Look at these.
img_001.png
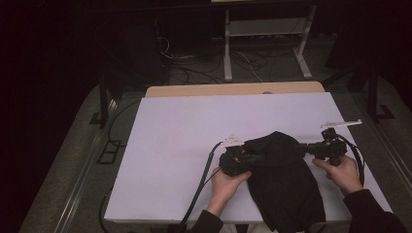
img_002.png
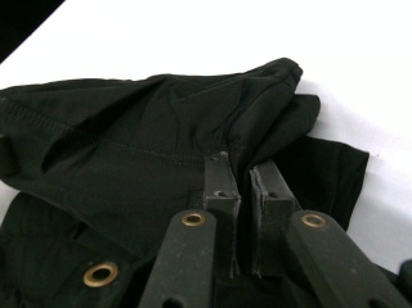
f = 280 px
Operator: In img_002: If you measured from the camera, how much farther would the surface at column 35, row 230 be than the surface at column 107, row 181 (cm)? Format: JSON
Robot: {"answer_cm": 5.6}
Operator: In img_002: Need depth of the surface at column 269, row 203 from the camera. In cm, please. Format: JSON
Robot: {"answer_cm": 7.5}
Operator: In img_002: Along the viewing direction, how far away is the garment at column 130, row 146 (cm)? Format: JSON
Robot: {"answer_cm": 15.5}
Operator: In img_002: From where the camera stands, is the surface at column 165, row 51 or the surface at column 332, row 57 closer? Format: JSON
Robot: {"answer": "surface at column 332, row 57"}
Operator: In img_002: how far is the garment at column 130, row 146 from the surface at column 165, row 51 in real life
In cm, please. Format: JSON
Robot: {"answer_cm": 16.0}
